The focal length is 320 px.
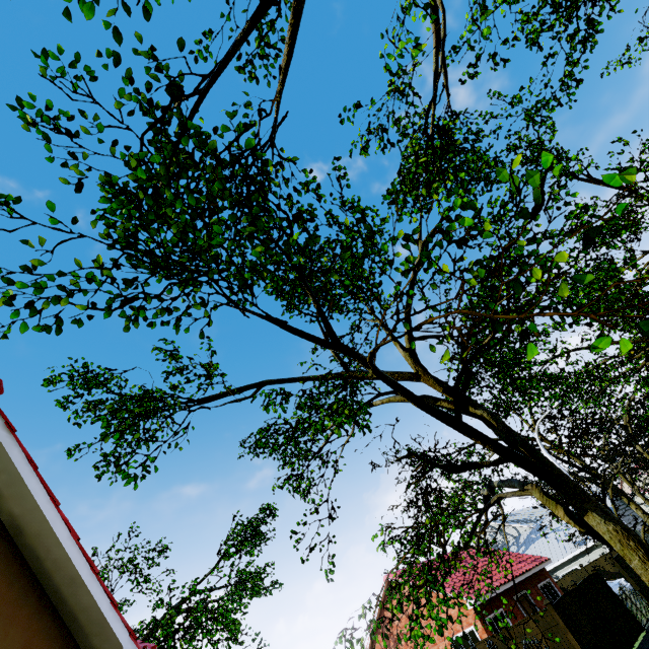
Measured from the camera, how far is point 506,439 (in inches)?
299

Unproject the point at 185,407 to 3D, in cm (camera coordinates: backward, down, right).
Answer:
(-1045, 266, -449)

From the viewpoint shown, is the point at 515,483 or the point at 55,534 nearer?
the point at 55,534

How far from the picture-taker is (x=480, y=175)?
10703 millimetres

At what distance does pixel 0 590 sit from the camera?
8.19 ft

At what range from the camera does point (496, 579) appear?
20016 mm

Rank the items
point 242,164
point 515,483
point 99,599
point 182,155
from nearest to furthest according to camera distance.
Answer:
point 99,599
point 182,155
point 242,164
point 515,483

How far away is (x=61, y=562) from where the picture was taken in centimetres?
282

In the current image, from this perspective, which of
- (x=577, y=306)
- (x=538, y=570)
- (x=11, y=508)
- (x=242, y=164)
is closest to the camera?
(x=11, y=508)

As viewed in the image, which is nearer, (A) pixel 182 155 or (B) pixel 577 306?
(A) pixel 182 155

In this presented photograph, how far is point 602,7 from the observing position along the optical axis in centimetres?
877

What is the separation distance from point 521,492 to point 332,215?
8.02m

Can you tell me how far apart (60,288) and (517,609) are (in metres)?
27.6

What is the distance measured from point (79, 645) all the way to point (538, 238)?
6.43 meters

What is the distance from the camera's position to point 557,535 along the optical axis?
103 ft

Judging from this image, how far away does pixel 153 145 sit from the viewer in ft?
13.1

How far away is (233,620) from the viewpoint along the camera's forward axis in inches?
952

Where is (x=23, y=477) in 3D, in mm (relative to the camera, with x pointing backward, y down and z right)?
(-2729, 1283, -2528)

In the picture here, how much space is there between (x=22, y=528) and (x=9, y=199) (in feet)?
10.5

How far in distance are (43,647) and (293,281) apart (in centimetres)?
543

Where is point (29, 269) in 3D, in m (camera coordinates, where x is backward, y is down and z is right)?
(-3.86, -0.66, -3.50)

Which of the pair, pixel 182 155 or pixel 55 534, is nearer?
pixel 55 534

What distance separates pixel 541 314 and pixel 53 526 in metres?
4.39
